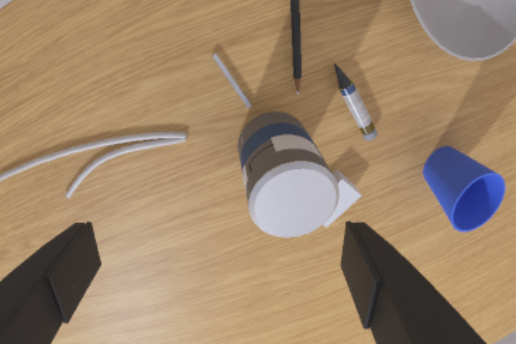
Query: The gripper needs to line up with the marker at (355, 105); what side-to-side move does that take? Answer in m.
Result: right 0.118 m
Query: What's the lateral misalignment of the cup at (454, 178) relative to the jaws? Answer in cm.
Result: right 23.6 cm
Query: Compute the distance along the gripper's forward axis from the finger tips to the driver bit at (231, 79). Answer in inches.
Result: 9.6 in
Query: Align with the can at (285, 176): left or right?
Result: right
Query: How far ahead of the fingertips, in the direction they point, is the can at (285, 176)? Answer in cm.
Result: 15.4 cm
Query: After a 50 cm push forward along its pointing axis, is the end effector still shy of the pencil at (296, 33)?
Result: no
